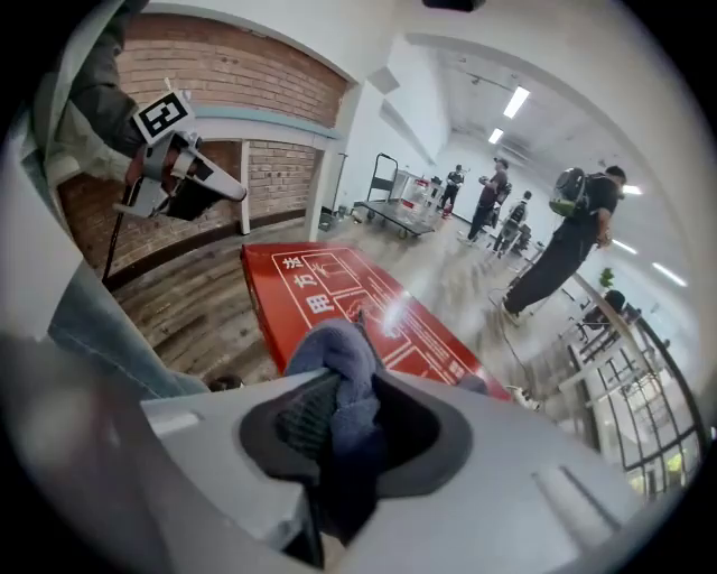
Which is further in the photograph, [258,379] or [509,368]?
[509,368]

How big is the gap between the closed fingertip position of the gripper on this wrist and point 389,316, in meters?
0.101

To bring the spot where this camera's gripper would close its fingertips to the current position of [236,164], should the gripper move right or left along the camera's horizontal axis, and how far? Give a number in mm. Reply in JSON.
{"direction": "left", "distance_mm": 820}

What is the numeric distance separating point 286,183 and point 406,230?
4.509 ft

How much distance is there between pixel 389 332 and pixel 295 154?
1.674 metres

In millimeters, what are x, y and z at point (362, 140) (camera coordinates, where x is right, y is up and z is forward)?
(31, 1560, 1493)

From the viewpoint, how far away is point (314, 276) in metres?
0.205

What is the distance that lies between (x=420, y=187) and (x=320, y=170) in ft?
5.001

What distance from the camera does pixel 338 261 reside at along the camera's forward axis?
251mm

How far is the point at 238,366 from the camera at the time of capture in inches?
20.97

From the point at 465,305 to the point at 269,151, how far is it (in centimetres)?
200.0

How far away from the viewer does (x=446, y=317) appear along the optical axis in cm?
110.0

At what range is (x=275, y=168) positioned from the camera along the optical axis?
1.132 m

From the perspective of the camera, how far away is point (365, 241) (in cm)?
163.1

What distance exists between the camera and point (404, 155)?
9.702ft

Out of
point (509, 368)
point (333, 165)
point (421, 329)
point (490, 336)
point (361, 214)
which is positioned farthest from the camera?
point (361, 214)

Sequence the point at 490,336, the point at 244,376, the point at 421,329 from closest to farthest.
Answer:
the point at 421,329
the point at 244,376
the point at 490,336

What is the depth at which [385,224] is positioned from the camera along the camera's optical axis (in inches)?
88.41

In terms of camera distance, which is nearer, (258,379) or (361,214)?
(258,379)

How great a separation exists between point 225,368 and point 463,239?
406.0 centimetres

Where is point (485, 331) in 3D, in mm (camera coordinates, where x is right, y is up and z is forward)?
(972, -349, 1109)

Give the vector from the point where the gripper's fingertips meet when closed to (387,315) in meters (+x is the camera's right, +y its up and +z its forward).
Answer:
(0.040, 0.018, 0.090)

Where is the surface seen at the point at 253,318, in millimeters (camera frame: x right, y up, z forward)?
(-490, -153, 705)

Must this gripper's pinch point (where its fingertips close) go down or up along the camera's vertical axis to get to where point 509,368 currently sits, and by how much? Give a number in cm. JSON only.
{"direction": "down", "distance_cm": 52.1}

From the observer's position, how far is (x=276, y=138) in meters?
0.377

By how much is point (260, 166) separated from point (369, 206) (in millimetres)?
1379
